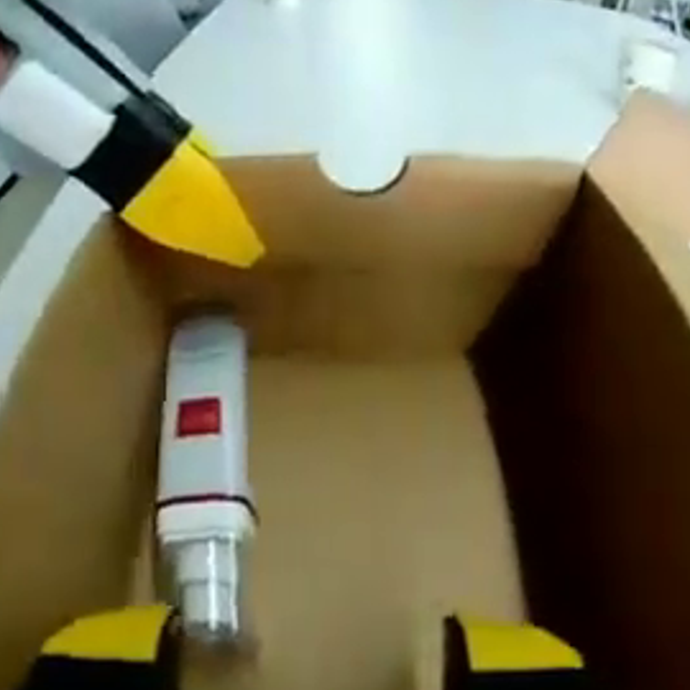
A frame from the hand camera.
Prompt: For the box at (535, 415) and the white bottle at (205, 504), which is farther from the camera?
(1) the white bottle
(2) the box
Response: 2

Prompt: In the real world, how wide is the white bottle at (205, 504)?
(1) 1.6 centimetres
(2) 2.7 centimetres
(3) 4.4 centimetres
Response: 2

